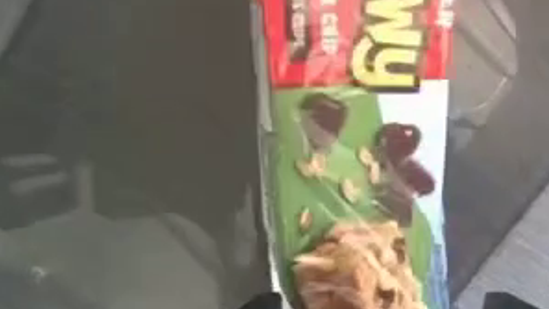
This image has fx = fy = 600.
The brown-green-red granola bar located at [352, 165] further away than the surface at [74, 123]? Reply YES or NO.
NO

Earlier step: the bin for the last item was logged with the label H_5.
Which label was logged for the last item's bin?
The label logged for the bin was H_5.

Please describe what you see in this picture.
A shiny red, green and white snack wrapper with pictures of oats and dark pieces on it lies against a dark, reflective surface, with two dark tips at the bottom edge.

Compute the depth of the point located at [84, 165] in camera coordinates. (Unit: centimetres) Number only.
12.2

What distance separates the surface at [6, 274] from the surface at [74, 123] (centimetres)? Number only.
3.6

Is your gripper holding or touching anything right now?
Nothing clearly held

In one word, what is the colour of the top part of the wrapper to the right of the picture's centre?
Red

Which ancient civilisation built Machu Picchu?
The Inca

Which of these two is further from the camera: the surface at [357, 110], the surface at [78, 13]?
surface at [78, 13]

